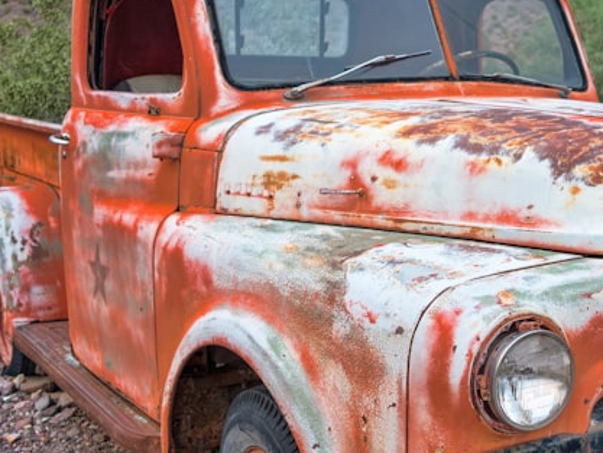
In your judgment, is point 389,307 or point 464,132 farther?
point 464,132

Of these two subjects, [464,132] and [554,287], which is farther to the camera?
[464,132]

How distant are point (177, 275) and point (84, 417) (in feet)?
6.02

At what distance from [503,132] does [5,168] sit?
3.39 m

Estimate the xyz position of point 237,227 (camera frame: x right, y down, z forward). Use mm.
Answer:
(-161, 5, 2692)

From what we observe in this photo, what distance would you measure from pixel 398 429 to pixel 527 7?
2220 mm

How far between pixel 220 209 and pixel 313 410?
909 millimetres

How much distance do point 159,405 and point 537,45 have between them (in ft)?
5.99

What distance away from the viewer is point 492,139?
2.36 m

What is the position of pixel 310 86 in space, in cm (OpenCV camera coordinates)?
(3, -42, 303)

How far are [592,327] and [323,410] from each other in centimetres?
59

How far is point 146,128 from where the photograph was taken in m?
3.25

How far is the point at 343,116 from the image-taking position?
2.75 m

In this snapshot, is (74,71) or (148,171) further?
(74,71)

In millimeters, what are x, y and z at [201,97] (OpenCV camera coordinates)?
(-287, -380, 3068)

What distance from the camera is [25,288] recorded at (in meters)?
4.48

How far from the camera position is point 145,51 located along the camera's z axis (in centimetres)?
364

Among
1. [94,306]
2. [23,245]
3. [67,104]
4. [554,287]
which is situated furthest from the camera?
[67,104]

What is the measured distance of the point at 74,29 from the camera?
389 centimetres

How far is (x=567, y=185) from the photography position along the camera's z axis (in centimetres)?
218

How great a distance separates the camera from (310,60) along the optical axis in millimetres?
3141

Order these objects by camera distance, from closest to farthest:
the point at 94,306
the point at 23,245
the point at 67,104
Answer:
the point at 94,306, the point at 23,245, the point at 67,104

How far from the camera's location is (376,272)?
2092mm
